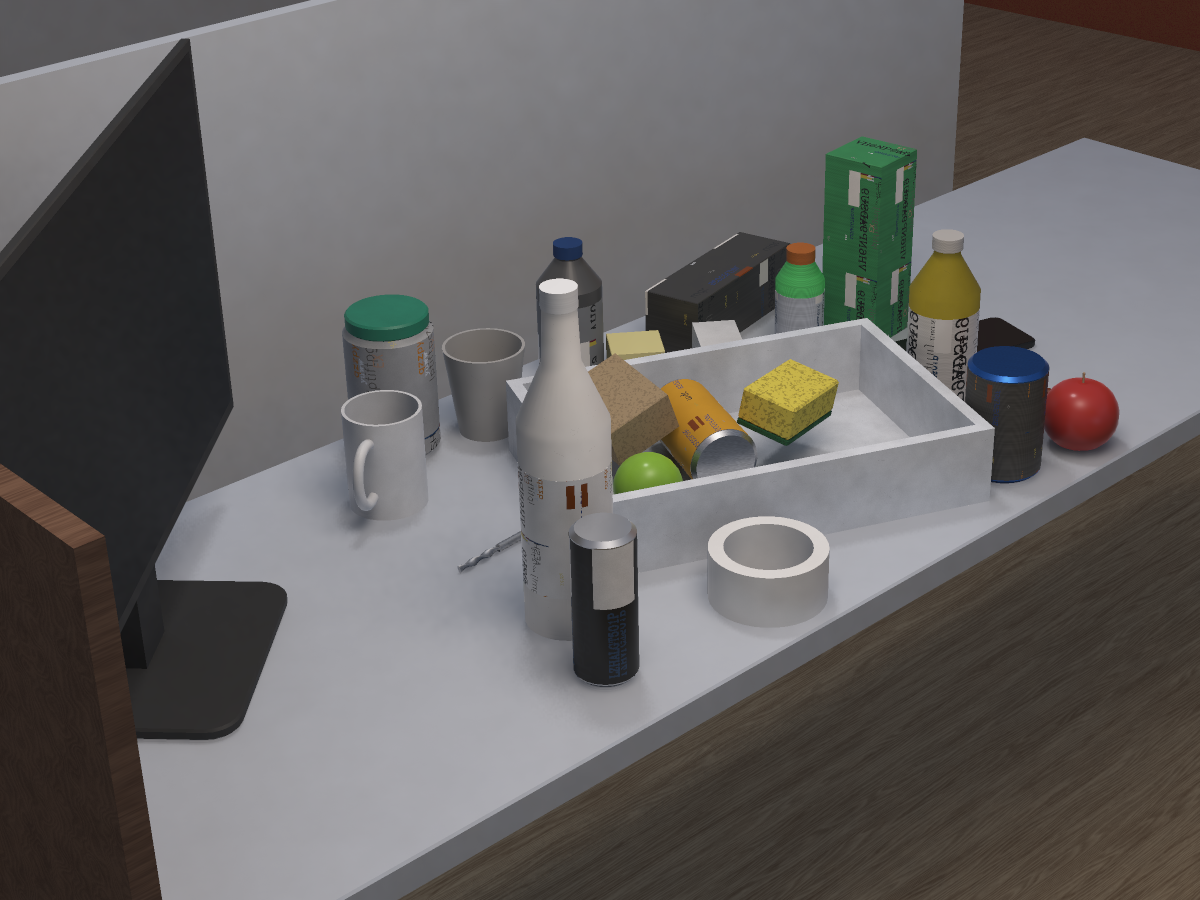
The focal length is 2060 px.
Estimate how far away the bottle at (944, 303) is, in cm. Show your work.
Physical size ≈ 14.7 cm
Edges: (939, 379), (949, 229)
Size in pixels = √((949 − 939)² + (379 − 229)²) = 150 px
Distance from the camera = focal length × physical size ÷ size in pixels = 2060 × 14.7 ÷ 150 = 201.9 cm
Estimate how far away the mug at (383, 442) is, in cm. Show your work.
Physical size ≈ 12.2 cm
Edges: (379, 390), (391, 519)
Size in pixels = √((391 − 379)² + (519 − 390)²) = 130 px
Distance from the camera = focal length × physical size ÷ size in pixels = 2060 × 12.2 ÷ 130 = 193.3 cm
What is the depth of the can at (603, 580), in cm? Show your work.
Physical size ≈ 14.0 cm
Edges: (602, 513), (605, 686)
Size in pixels = √((605 − 602)² + (686 − 513)²) = 173 px
Distance from the camera = focal length × physical size ÷ size in pixels = 2060 × 14.0 ÷ 173 = 166.7 cm
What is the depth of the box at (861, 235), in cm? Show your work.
Physical size ≈ 9.4 cm
Edges: (823, 234), (912, 238)
Size in pixels = √((912 − 823)² + (238 − 234)²) = 89 px
Distance from the camera = focal length × physical size ÷ size in pixels = 2060 × 9.4 ÷ 89 = 217.6 cm
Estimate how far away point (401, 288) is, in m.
2.308
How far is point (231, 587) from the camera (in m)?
1.763
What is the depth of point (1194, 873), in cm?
236.5
